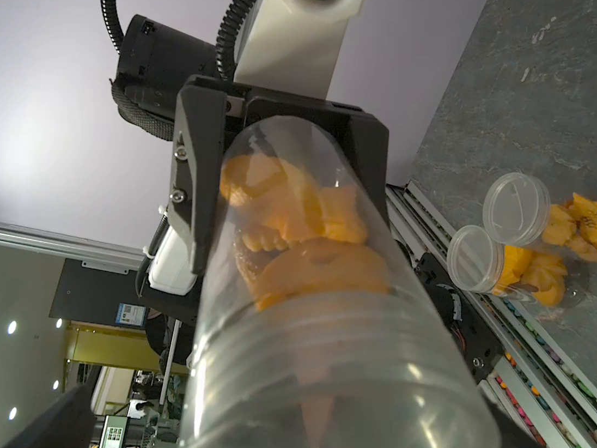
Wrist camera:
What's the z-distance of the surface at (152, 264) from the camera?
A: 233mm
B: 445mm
B: 445mm

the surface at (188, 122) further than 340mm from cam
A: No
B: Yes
A: No

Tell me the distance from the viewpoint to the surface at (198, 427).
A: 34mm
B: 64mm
B: 64mm

